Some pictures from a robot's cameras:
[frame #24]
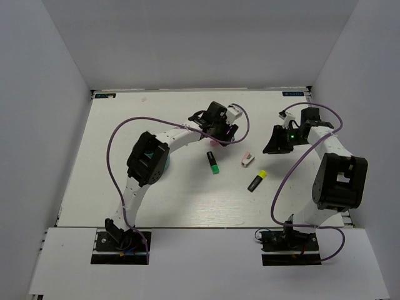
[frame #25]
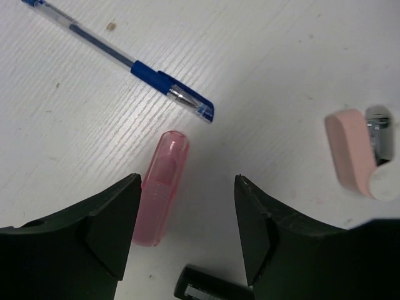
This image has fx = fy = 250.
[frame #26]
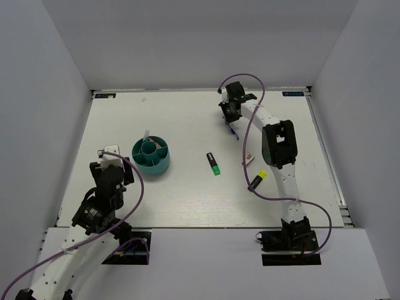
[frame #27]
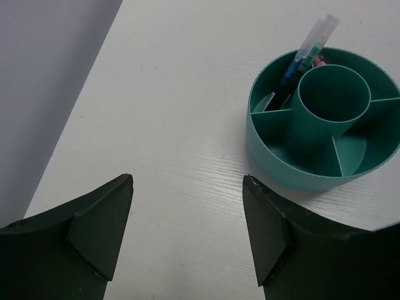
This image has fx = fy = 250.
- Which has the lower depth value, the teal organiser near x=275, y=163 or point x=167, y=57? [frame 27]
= teal organiser near x=275, y=163
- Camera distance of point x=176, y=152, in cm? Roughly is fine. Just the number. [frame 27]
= 35
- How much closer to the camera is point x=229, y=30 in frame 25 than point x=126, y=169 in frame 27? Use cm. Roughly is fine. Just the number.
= 18
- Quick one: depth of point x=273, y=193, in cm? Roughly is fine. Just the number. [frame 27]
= 11
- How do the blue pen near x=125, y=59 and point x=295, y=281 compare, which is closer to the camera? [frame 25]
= point x=295, y=281
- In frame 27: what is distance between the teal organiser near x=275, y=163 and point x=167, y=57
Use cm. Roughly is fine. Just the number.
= 27
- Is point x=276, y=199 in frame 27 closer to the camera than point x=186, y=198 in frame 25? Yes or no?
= yes
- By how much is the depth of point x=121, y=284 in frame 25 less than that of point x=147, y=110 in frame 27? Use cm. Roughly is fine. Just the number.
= 19
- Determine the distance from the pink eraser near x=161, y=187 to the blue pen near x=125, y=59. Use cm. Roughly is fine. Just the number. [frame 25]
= 9
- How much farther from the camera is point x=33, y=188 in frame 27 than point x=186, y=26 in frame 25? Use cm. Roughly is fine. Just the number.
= 21
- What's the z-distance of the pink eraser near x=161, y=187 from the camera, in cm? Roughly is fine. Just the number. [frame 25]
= 18
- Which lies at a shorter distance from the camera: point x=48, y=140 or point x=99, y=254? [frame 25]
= point x=99, y=254
